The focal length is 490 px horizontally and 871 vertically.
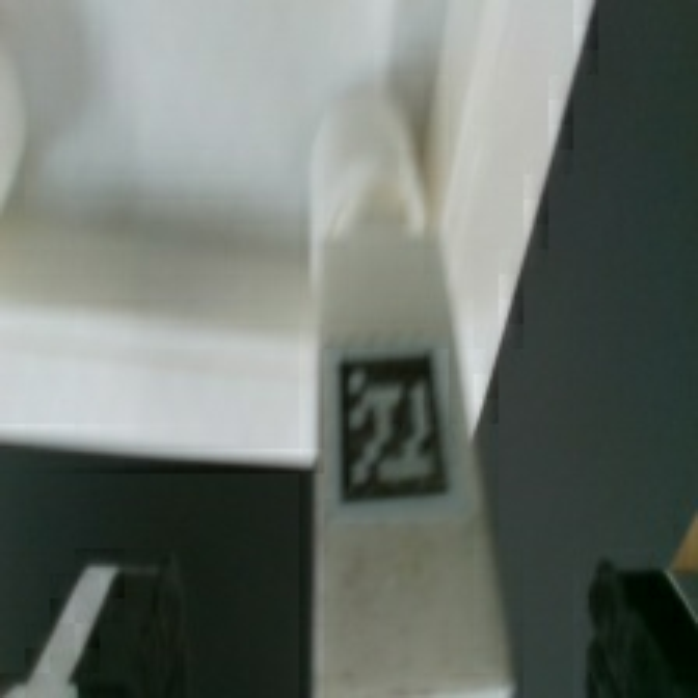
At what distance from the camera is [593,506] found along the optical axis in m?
0.237

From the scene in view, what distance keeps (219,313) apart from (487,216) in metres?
0.079

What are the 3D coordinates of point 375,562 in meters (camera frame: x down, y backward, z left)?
(0.021, -0.086, -0.004)

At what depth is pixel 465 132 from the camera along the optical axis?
0.127 meters

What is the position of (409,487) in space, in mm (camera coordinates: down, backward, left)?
(15, -92, -10)

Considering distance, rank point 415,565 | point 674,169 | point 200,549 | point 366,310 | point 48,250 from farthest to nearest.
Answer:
point 200,549
point 674,169
point 48,250
point 366,310
point 415,565

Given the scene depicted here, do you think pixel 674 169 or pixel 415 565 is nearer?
pixel 415 565

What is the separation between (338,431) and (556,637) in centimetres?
22.9

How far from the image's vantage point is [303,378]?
15.3cm

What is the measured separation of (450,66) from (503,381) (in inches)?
3.53

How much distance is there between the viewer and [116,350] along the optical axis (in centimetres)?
14.2

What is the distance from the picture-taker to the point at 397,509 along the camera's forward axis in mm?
90

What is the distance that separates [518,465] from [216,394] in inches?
5.38

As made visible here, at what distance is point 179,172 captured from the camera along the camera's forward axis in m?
0.151

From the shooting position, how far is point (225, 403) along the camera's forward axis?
0.153 meters

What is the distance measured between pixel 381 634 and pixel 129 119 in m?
0.113

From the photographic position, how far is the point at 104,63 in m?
0.137

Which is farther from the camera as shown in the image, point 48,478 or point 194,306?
point 48,478

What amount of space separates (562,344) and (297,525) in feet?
0.394

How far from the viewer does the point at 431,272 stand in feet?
0.373

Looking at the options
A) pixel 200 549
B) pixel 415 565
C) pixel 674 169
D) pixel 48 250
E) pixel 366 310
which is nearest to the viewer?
pixel 415 565

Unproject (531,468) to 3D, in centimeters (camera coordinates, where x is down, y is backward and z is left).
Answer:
(3.2, -22.3, -8.0)

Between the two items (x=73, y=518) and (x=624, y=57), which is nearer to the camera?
(x=624, y=57)
